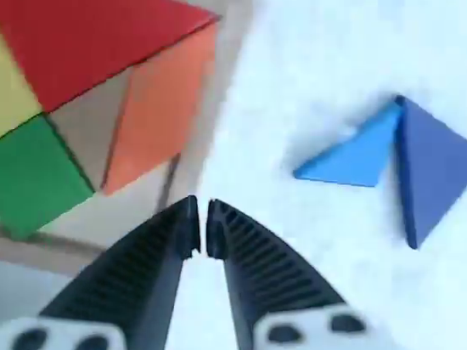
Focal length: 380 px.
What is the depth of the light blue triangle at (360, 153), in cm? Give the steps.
Physical size ≈ 2.0 cm
Endpoints: (349, 137), (378, 178)
Apparent size = √((378 − 349)² + (178 − 137)²) = 50 px
Distance = focal length × physical size ÷ apparent size = 380 × 2.0 ÷ 50 = 15.2 cm
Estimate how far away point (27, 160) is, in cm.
13.9
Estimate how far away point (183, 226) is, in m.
0.113
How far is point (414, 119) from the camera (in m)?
0.144
